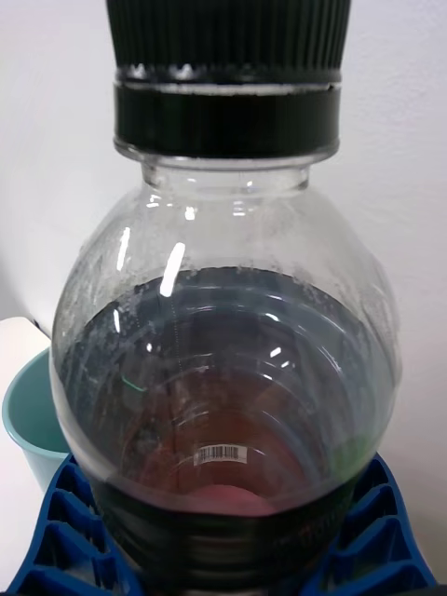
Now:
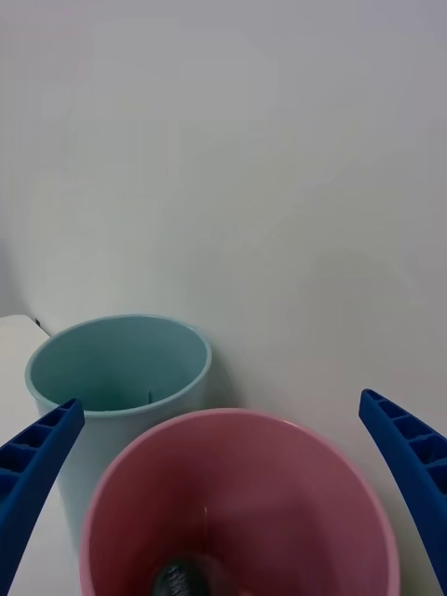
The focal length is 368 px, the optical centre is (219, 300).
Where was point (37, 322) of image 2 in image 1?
[36, 323]
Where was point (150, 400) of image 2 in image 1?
hidden
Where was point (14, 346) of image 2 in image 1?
[13, 351]
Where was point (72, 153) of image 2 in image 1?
[44, 142]
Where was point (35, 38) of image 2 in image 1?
out of view
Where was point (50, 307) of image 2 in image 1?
[46, 308]
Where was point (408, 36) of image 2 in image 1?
out of view
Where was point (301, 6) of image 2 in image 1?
out of view
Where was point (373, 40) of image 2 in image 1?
out of view
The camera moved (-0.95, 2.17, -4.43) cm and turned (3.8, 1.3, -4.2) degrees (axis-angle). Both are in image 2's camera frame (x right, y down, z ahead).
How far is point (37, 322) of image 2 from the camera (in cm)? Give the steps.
Same point in image 1: (36, 323)
Lens distortion: small
Without the rotation = (36, 323) rotated by (-3.8, -1.3, 4.2) degrees = (22, 334)
Disparity in x = 22 - 37 = -15 px
Pixels from centre = 22 - 219 = -197 px
Depth = (focal length * move right - pixels from centre * move ahead) / disparity = (368 * (-0.95) - (-197) * (-4.43)) / (-15) = (-349.6 - 872.71) / (-15) = -1222.31 / (-15) = 81.5 cm
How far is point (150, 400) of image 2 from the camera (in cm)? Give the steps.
Same point in image 1: hidden, so can't triangulate
Estimated depth: about 43.1 cm
